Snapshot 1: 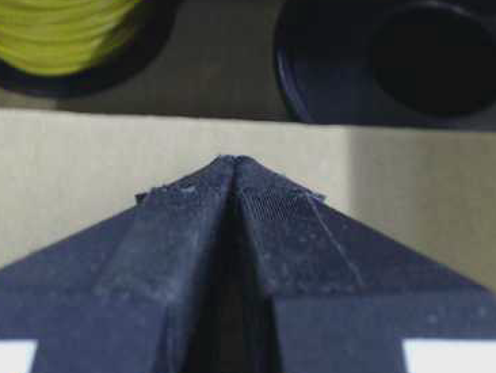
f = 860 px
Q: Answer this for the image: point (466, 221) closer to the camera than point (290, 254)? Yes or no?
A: no
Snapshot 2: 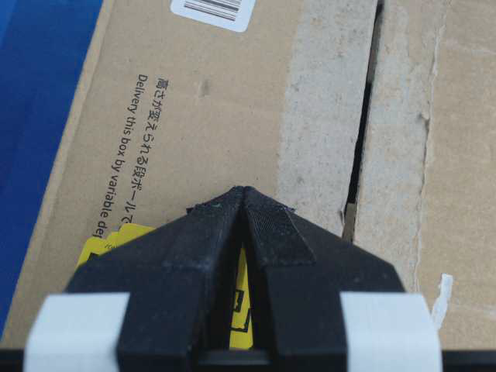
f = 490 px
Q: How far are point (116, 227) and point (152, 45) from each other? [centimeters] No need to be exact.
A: 7
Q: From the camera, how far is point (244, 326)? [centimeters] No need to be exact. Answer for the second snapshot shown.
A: 17
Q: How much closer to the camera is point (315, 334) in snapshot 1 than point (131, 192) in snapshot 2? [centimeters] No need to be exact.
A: 10
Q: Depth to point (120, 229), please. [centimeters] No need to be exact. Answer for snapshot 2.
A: 17
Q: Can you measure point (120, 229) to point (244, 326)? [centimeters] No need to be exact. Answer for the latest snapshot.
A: 5
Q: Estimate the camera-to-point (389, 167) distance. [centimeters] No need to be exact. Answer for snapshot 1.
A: 18
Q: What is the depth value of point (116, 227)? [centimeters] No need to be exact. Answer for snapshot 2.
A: 17
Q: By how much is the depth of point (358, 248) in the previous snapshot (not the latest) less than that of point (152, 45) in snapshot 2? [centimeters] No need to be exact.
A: 9
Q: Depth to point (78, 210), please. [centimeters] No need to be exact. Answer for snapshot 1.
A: 17
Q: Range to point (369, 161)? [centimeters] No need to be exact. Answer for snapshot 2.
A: 18
